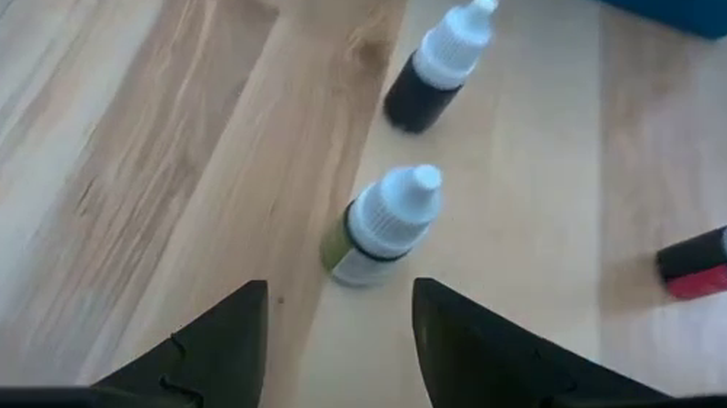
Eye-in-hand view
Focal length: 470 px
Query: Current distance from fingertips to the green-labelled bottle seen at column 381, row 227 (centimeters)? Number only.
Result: 2.0
